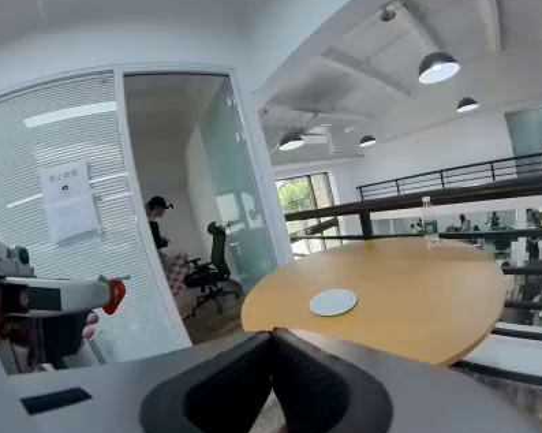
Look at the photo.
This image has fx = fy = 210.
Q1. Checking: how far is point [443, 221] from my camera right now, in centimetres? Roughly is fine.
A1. Roughly 488 cm.

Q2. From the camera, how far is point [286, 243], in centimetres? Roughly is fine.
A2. Looks like 176 cm.

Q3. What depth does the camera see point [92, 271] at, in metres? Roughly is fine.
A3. Somewhere near 1.02 m.

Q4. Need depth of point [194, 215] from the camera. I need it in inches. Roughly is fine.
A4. It's 174 in away.

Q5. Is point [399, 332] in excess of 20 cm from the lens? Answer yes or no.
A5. yes

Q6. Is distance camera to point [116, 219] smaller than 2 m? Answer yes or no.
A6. yes

